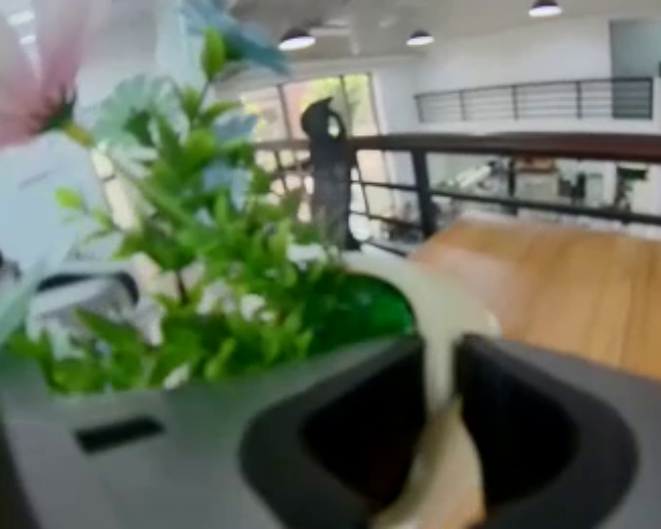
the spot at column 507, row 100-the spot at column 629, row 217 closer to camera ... the spot at column 629, row 217
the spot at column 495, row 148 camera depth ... 2.5 ft
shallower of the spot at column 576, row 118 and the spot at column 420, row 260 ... the spot at column 420, row 260
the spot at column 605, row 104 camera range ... 11.9 ft
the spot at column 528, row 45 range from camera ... 13.5 ft
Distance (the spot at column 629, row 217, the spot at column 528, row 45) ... 20.6 ft
